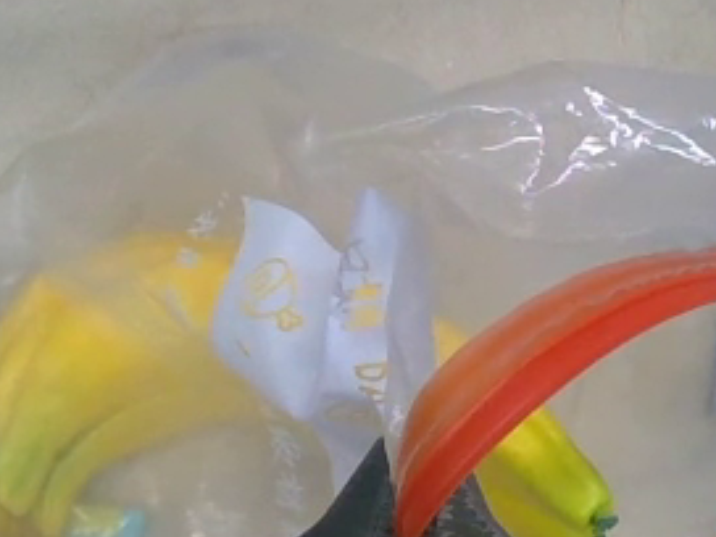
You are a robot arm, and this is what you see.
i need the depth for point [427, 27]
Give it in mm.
358 millimetres
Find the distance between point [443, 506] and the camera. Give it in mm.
112 millimetres
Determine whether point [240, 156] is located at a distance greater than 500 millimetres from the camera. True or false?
false
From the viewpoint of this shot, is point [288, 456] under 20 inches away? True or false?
true
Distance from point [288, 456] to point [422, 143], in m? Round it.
0.11 metres
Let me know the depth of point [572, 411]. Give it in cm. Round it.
36 centimetres
